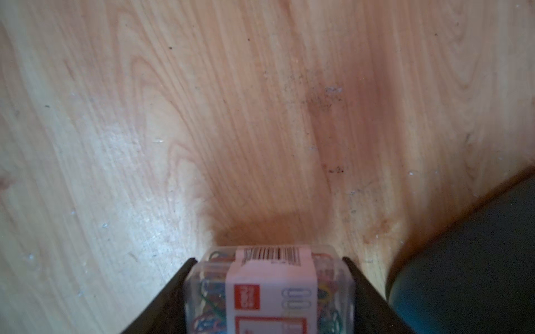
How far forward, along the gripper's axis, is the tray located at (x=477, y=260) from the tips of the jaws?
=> About 2 cm
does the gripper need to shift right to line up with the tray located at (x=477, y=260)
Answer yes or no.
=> Yes
